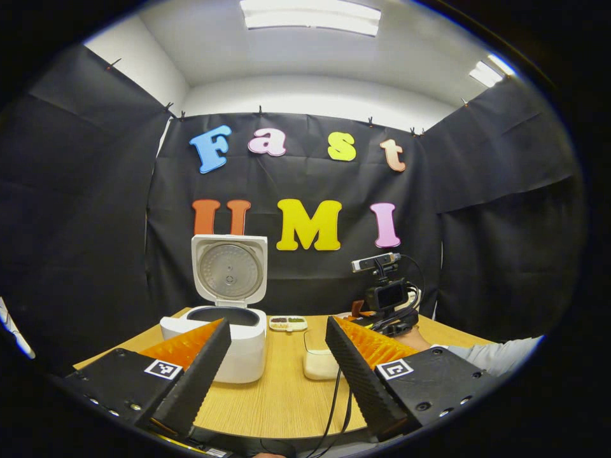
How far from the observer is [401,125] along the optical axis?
141.3cm

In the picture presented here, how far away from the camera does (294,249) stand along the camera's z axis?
101.3 centimetres

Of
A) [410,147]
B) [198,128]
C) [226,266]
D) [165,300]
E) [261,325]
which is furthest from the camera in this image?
[410,147]

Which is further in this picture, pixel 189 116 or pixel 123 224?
pixel 189 116

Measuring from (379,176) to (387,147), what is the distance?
295mm

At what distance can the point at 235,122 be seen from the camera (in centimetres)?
105.4

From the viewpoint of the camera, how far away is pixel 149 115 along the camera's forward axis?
702 mm

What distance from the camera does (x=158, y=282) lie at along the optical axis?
0.820m

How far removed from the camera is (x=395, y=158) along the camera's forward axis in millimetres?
1174

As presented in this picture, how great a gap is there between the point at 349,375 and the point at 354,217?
1.052 meters

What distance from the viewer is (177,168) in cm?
92.4

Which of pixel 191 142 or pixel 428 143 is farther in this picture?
pixel 428 143

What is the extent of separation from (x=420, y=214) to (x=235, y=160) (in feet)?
3.709

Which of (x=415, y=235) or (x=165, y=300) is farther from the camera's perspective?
(x=415, y=235)

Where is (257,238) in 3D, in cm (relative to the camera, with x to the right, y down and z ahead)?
(-13.3, 2.9, 55.2)

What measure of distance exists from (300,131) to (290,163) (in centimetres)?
27.6

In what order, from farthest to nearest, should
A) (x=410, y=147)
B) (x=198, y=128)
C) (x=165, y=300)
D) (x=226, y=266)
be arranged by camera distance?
(x=410, y=147)
(x=198, y=128)
(x=165, y=300)
(x=226, y=266)

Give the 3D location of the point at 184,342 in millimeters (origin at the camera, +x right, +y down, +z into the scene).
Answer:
(-71, 78, 88)

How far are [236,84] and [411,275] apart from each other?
2.282 meters

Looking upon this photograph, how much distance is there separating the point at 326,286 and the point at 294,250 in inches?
10.65

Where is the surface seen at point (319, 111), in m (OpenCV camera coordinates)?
(0.125, -0.987, 1.278)

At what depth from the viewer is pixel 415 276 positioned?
1.007 meters

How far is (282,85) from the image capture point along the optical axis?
1424 millimetres
